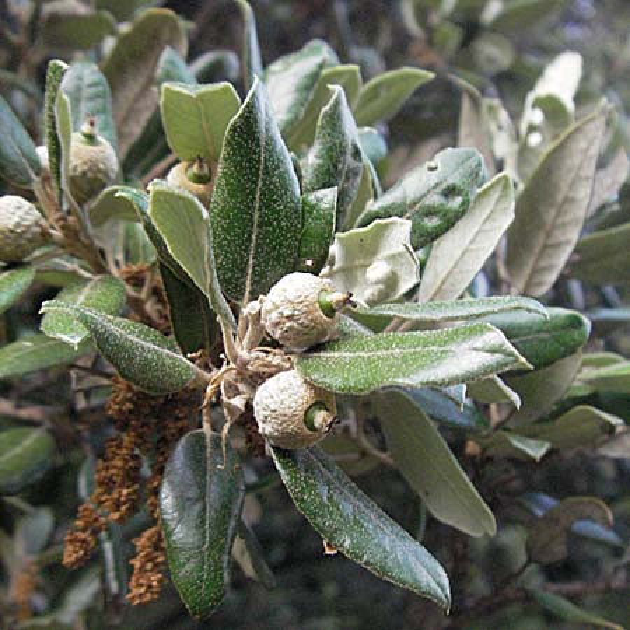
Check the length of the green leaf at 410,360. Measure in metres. 0.036 metres
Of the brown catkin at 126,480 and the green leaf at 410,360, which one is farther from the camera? The brown catkin
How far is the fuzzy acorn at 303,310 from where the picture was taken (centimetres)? 22.0 centimetres
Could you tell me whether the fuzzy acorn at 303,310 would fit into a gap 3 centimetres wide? Yes
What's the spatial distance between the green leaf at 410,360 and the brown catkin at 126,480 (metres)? 0.084 metres
